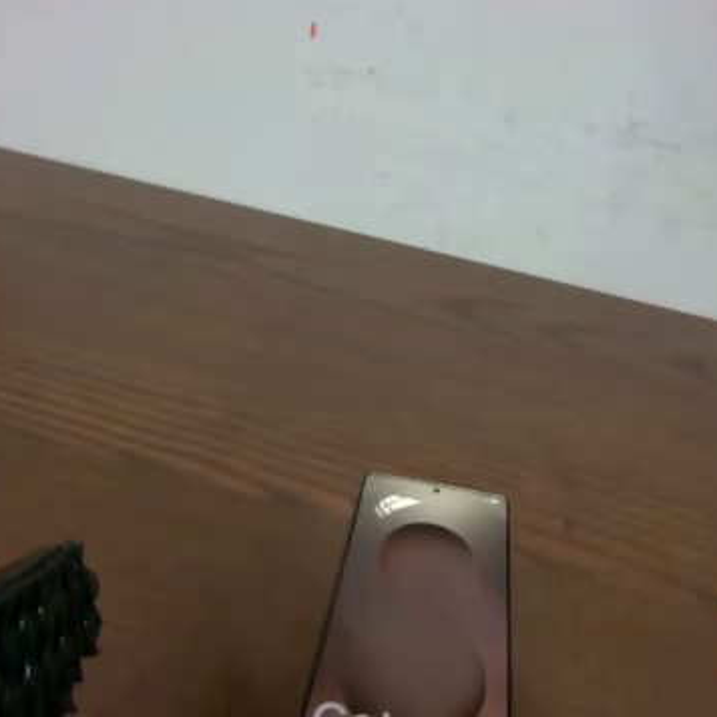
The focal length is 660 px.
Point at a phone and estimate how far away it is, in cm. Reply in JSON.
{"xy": [412, 655], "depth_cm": 26.1}
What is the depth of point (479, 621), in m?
0.280
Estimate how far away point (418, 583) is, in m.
0.293
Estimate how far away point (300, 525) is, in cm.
31.1
